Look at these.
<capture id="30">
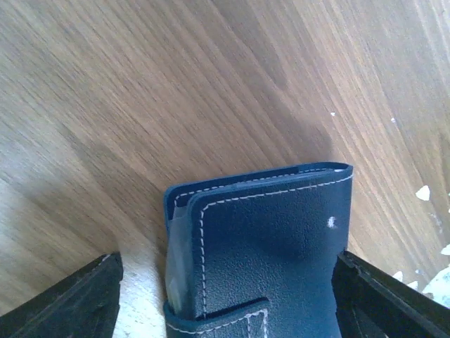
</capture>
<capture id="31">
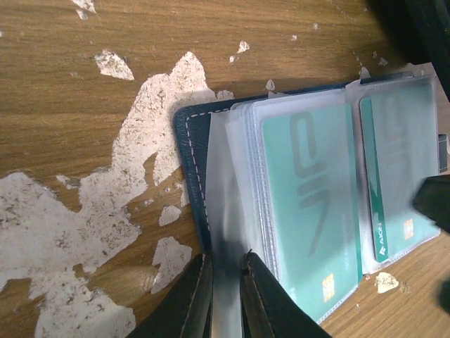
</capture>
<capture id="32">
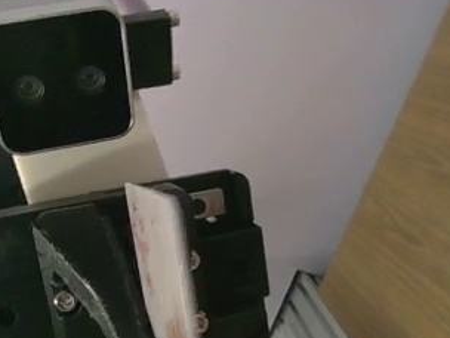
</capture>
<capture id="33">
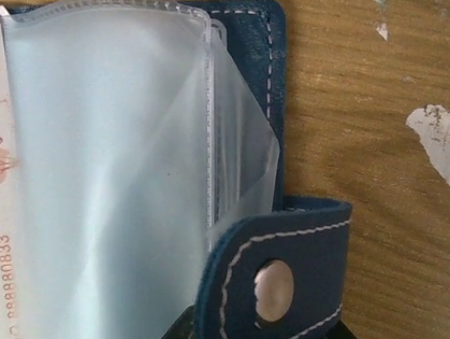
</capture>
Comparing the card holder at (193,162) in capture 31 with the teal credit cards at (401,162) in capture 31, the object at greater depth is the teal credit cards.
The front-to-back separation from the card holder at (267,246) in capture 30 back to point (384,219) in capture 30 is 5 cm.
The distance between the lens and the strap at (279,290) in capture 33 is 6 cm.
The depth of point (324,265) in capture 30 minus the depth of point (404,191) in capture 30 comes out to -4 cm.
